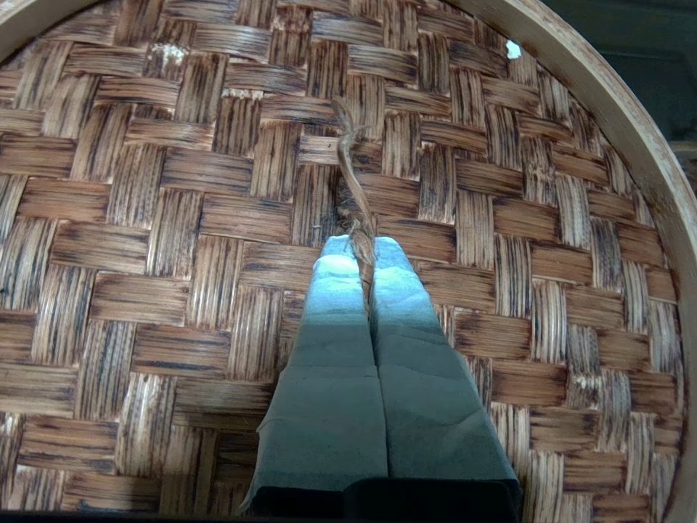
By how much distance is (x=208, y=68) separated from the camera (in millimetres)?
163

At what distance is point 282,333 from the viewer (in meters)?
0.145

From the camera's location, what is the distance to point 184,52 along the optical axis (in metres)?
0.163

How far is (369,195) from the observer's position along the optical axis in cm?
16.2

